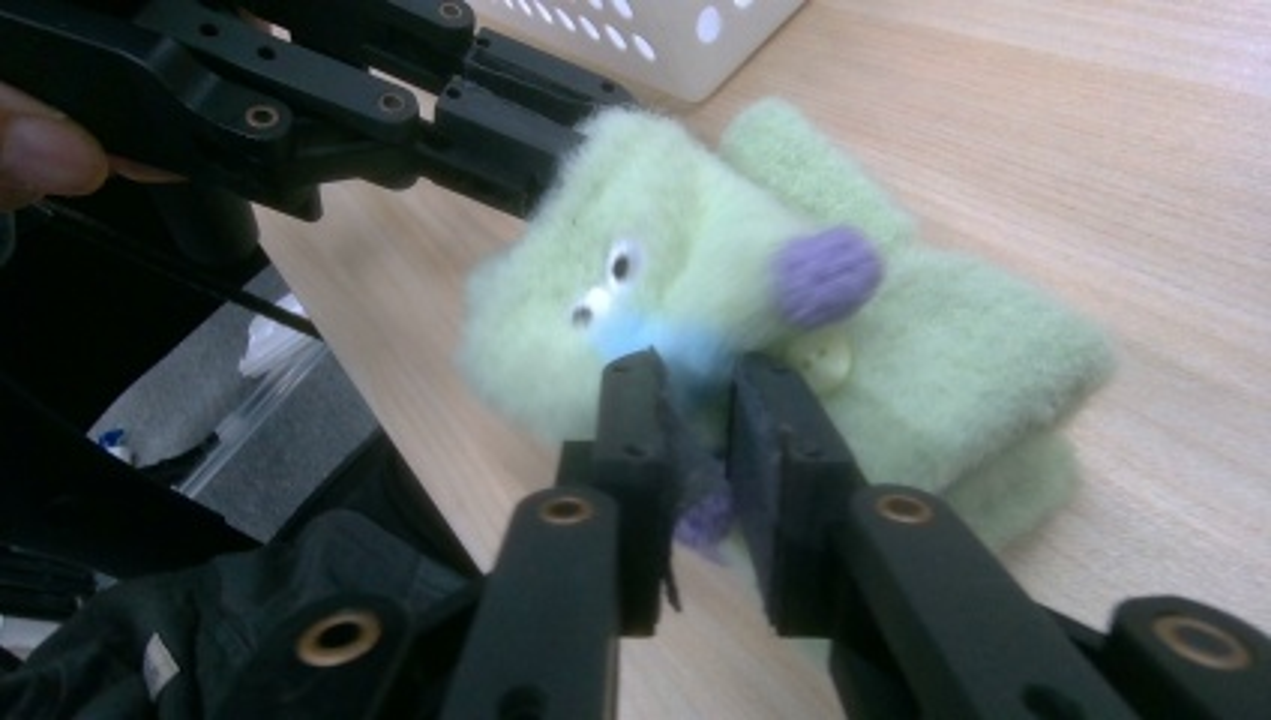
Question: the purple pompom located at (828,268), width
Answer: 1.4 centimeters

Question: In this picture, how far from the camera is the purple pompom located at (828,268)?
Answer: 8.6 centimeters

